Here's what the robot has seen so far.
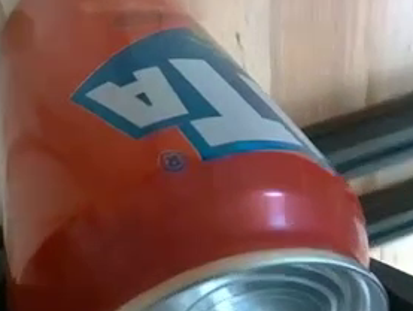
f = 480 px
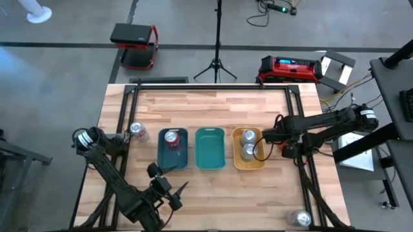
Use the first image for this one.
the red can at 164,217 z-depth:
6 cm
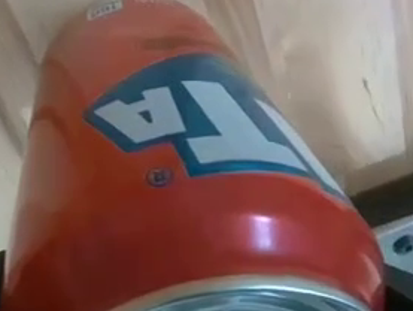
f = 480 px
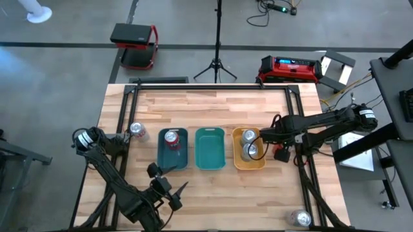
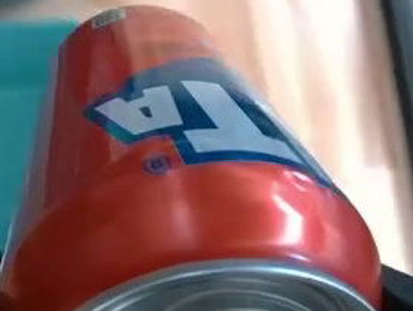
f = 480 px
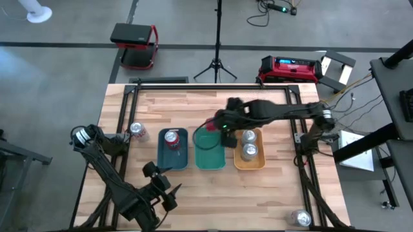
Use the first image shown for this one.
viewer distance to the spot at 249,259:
6 cm
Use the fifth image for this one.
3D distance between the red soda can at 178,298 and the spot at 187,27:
9 cm
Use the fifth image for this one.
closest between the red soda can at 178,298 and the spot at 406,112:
the red soda can at 178,298
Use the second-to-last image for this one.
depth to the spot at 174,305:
6 cm
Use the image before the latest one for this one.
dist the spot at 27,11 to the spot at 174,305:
32 cm
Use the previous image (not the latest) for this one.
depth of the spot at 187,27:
13 cm
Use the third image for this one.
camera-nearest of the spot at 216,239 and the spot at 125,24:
the spot at 216,239
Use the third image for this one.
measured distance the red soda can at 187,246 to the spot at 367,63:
14 cm
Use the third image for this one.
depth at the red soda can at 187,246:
6 cm
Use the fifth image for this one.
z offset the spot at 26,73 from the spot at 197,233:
24 cm
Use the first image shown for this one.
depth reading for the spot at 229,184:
7 cm
